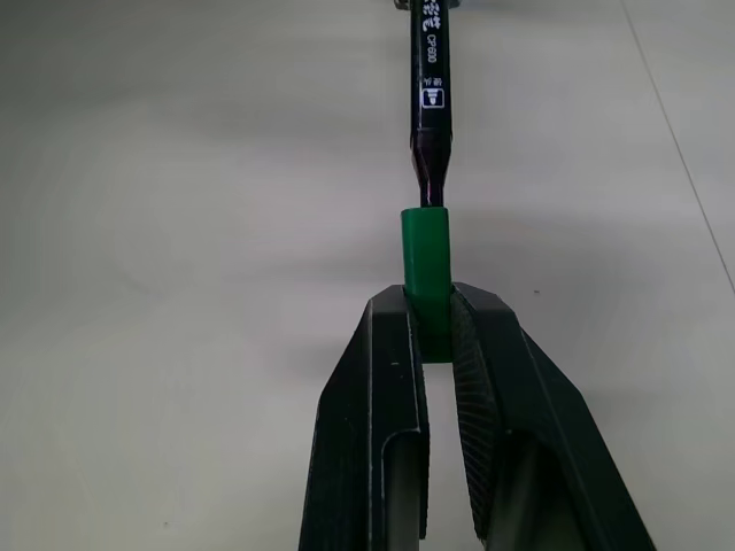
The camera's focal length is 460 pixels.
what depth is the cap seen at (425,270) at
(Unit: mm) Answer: 95 millimetres
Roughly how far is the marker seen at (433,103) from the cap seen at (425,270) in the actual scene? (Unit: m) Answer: 0.045 metres
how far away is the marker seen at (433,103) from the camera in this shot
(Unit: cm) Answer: 11.2 centimetres
